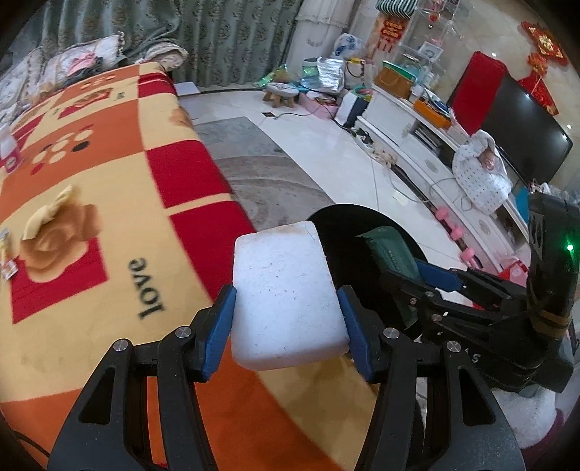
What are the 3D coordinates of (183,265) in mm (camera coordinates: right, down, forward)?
(-90, 25, 178)

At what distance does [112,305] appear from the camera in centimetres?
13.8

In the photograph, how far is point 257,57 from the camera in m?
1.645

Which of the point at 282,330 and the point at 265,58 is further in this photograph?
the point at 265,58

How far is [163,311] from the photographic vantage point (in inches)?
5.94

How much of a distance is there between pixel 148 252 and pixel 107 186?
122 millimetres

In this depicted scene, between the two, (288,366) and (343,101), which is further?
(343,101)

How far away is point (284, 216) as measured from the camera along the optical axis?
89.7cm

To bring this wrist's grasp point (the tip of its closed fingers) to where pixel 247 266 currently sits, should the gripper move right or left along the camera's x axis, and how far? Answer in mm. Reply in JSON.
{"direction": "left", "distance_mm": 23}

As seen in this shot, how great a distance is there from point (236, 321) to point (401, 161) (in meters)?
1.611

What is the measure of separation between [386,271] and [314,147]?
50.47 inches

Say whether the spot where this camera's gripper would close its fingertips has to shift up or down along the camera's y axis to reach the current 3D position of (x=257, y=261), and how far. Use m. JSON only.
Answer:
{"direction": "up", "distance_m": 0.021}

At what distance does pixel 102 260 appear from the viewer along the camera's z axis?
155 mm

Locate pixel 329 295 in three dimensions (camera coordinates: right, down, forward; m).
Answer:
(0.021, 0.029, 0.107)

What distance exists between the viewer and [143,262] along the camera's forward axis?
0.552 feet

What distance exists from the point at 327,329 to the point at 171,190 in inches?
8.52

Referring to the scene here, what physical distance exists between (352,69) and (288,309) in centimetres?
202.9

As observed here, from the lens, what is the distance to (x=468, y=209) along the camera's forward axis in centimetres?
104.5

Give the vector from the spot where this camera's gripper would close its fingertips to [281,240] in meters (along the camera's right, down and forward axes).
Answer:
(-0.003, -0.033, 0.004)

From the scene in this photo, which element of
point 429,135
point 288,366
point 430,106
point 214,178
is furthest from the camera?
point 429,135

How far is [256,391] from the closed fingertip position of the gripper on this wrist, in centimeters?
8.1

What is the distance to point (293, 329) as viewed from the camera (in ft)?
0.320

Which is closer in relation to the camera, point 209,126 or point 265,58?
point 209,126

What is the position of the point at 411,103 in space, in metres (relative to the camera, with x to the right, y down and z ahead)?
(0.837, -0.897, 1.137)

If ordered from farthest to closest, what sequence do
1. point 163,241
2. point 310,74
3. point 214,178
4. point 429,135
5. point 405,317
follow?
1. point 310,74
2. point 429,135
3. point 214,178
4. point 163,241
5. point 405,317

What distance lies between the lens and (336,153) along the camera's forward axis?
1.334 meters

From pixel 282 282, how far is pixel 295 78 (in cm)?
213.0
